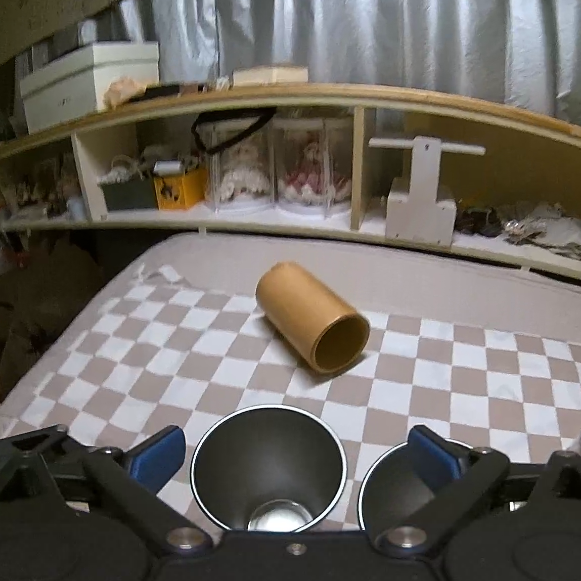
(1) Planning a pinch grasp on the bamboo cup: how wide is it?
1: 4 centimeters
2: 7 centimeters
Solution: 2
(2) Longest side of the bamboo cup — how long?
1: 24 centimeters
2: 42 centimeters
3: 74 centimeters
4: 14 centimeters
Solution: 4
(3) Looking at this photo, what's the depth of the bamboo cup?
1: 8 centimeters
2: 17 centimeters
3: 35 centimeters
Solution: 3
